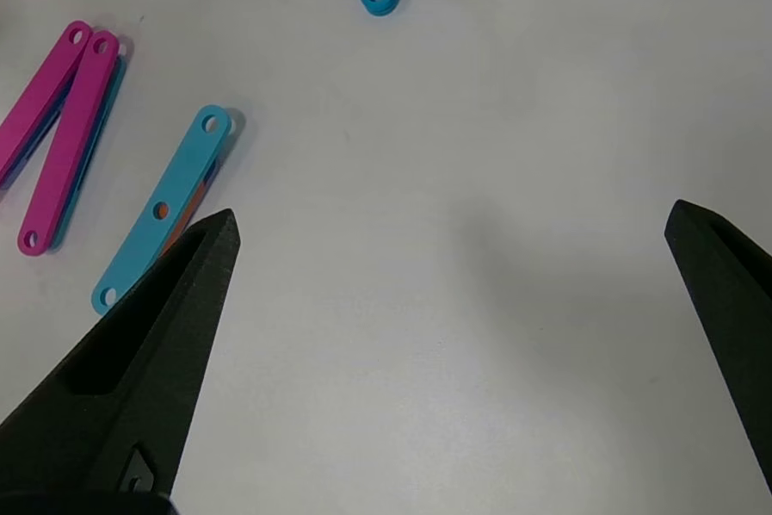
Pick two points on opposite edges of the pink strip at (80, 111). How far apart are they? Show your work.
Real size ~ 12.8 cm
Opposite edges: (29, 255), (109, 32)
Apparent size = sqrt((109 - 29)**2 + (255 - 32)**2) = 237 px
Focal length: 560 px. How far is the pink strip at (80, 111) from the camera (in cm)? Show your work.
Depth = focal length * real size / apparent size = 560 * 12.8 / 237 = 30.2 cm
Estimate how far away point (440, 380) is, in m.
0.238
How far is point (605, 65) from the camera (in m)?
0.243
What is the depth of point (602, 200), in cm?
23.3
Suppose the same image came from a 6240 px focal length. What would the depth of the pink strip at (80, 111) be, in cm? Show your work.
Depth = focal length * real size / apparent size = 6240 * 12.8 / 237 = 337.0 cm
